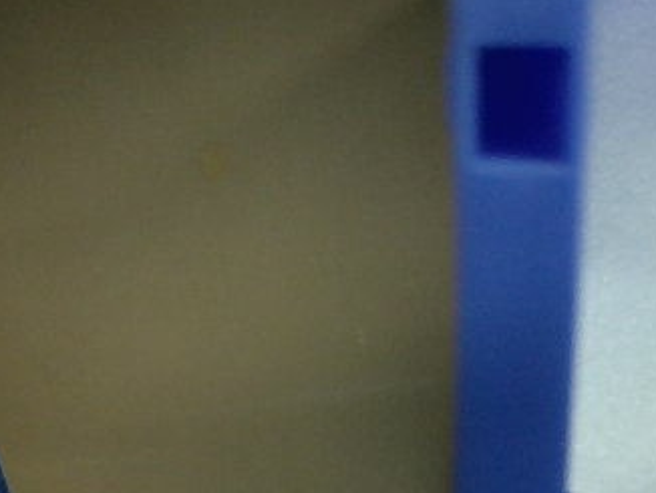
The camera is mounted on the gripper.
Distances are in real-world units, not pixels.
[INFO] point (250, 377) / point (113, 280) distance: 4.6 centimeters
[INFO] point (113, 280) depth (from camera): 26.4 centimeters
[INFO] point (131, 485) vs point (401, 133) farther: point (131, 485)
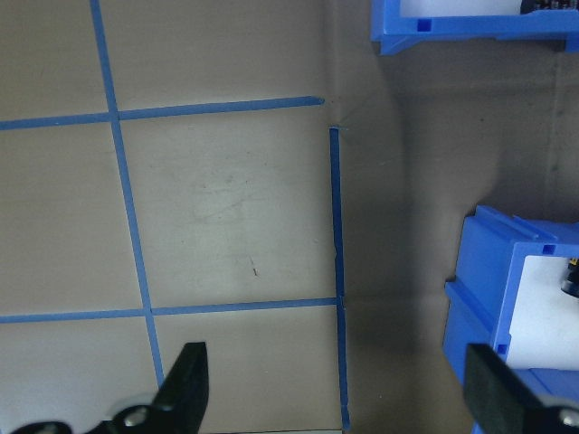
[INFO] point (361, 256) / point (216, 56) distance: 27.7 centimeters
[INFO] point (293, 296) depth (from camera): 51.5 centimeters
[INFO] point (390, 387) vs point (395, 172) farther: point (390, 387)
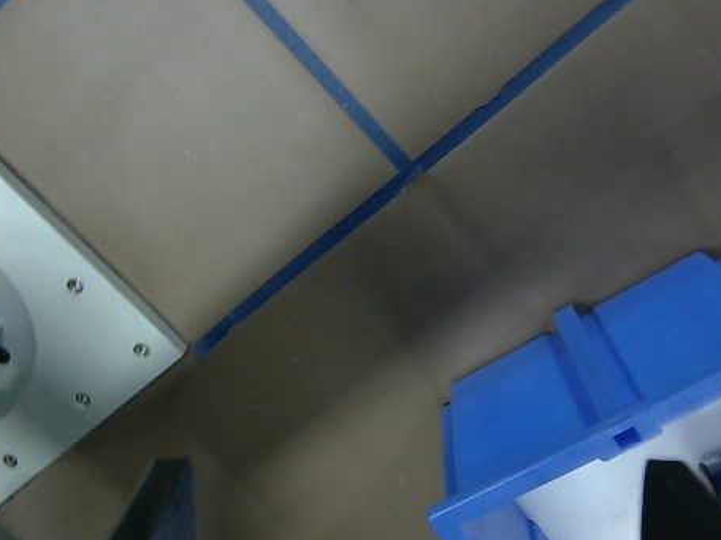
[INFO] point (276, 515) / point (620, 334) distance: 27.5 centimeters
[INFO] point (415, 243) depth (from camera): 45.5 centimeters
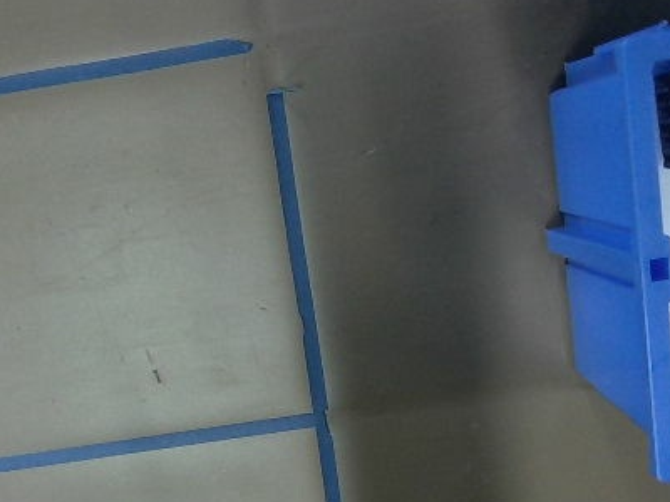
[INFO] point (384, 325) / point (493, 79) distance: 16.2 centimeters
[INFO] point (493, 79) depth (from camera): 47.7 centimeters
